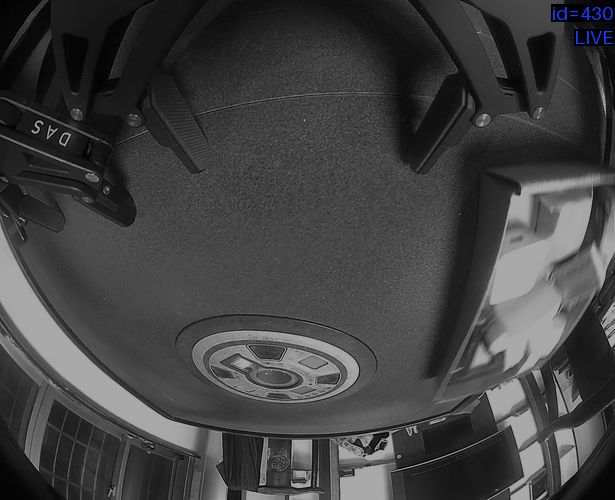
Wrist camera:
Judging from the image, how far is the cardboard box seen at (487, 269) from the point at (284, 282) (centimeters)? approx. 13.3 centimetres
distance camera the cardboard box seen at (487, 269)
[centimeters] approx. 11.8 centimetres
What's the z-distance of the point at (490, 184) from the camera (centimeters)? approx. 10.1 centimetres
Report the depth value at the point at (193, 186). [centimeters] approx. 11.4 centimetres
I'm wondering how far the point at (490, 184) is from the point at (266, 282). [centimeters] approx. 14.8 centimetres
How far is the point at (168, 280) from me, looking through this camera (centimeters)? approx. 15.3 centimetres
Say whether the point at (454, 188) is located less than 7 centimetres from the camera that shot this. nope
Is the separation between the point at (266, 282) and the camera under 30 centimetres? yep
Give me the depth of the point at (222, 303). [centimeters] approx. 16.2 centimetres
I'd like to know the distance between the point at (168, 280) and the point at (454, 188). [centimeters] approx. 20.0 centimetres
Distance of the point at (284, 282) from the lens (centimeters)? approx. 14.9 centimetres
